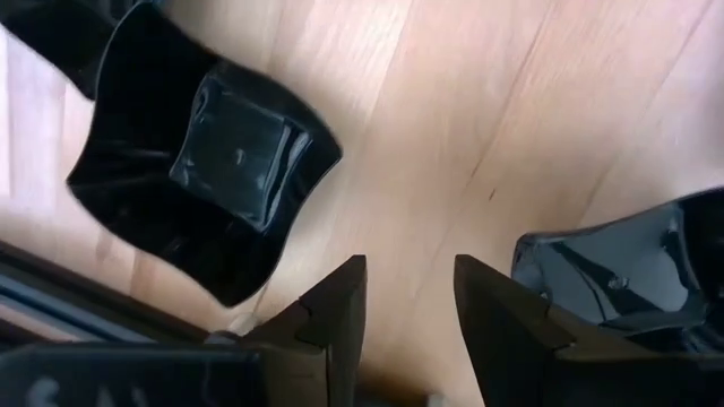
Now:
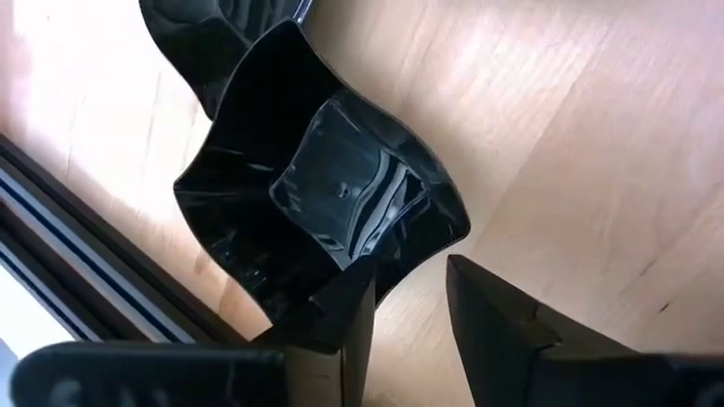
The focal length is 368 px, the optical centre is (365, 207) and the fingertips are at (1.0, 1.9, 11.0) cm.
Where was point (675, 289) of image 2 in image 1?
[497, 180]
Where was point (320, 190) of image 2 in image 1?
[218, 162]
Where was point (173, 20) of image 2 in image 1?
[25, 2]
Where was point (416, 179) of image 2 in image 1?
[300, 130]
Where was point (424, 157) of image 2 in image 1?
[303, 110]
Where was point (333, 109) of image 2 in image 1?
[215, 82]
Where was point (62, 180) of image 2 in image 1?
out of view
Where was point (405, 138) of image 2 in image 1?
[285, 97]
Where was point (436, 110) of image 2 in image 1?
[300, 65]
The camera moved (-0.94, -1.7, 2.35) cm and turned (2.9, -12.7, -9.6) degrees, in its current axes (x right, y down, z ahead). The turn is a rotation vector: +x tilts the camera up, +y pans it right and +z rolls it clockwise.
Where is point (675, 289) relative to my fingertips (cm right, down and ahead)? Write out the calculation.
In image 1: (497, 180)
Lens distortion: small
Without the rotation = (497, 180) rotated by (-2.9, 12.7, 9.6) degrees = (600, 229)
Disparity in x = 600 - 675 = -75 px
Pixels from centre = 600 - 365 = 235 px
Depth = (focal length * move right - pixels from centre * move ahead) / disparity = (368 * (-0.94) - 235 * 2.35) / (-75) = (-345.92 - 552.25) / (-75) = -898.17 / (-75) = 12.0 cm
Right of the camera ~ 10.3 cm
Down from the camera ~ 2.7 cm
From the fingertips = (right, down, depth) - fingertips = (10.3, 2.7, 12.0) - (1.0, 1.9, 11.0) = (9.3, 0.8, 1.0) cm
Would closing now pinch that exact spot? no
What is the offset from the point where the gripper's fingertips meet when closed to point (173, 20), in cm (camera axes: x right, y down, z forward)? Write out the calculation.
In image 1: (25, 2)
Lens distortion: small, but the shift is too small to rely on once the turn is undone
Depth by eye ~ 14.4 cm
Right of the camera = (x - centre x) * depth / focal length = (173 - 365) * 14.4 / 368 = -7.5 cm
Down from the camera = (y - centre y) * depth / focal length = (20 - 207) * 14.4 / 368 = -7.3 cm
From the fingertips = (right, down, depth) - fingertips = (-7.5, -7.3, 14.4) - (1.0, 1.9, 11.0) = (-8.5, -9.2, 3.4) cm
Would closing now pinch that exact spot? no
